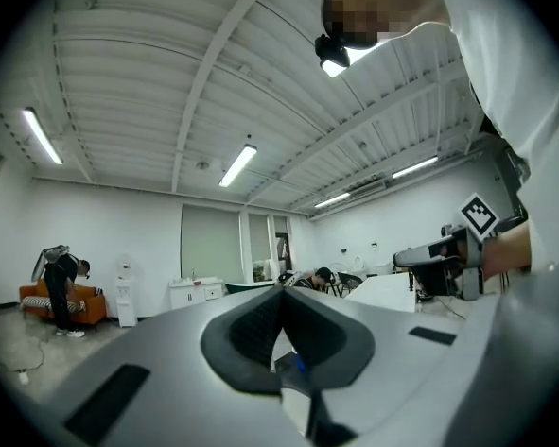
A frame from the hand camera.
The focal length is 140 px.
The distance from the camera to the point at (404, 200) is 337 cm.
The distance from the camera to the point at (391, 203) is 365 cm.
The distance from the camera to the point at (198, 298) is 228 cm.
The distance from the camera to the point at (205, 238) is 322 cm.
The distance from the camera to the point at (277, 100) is 139 cm.
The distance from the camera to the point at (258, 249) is 413 cm.
